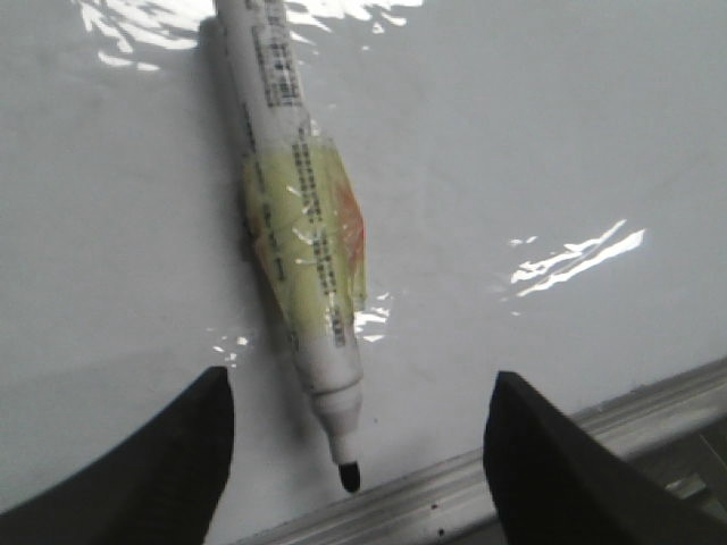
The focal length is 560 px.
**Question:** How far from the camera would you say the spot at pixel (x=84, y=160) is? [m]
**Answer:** The depth is 0.136 meters.

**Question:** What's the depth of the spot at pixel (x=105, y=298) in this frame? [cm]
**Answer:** Estimated at 13.7 centimeters.

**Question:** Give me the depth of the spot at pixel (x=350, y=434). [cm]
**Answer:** It's roughly 14.2 centimeters from the lens.

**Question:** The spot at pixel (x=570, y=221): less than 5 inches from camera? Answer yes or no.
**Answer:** No

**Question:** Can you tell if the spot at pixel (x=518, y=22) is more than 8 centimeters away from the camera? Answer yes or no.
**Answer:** Yes

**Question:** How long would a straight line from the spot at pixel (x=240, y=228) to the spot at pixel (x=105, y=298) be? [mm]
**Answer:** That's roughly 36 millimeters.

